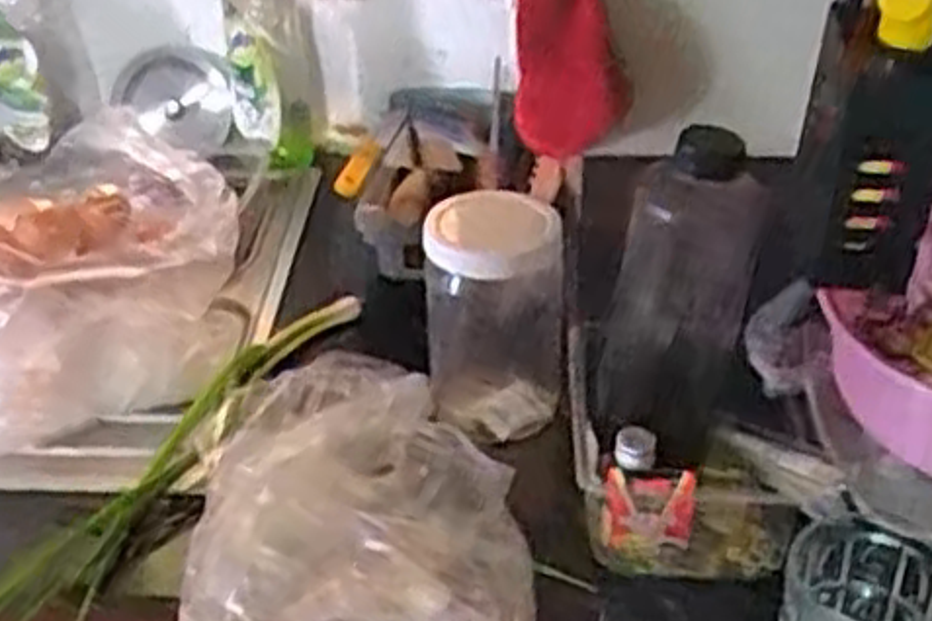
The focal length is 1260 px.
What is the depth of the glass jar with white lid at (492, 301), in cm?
85.7
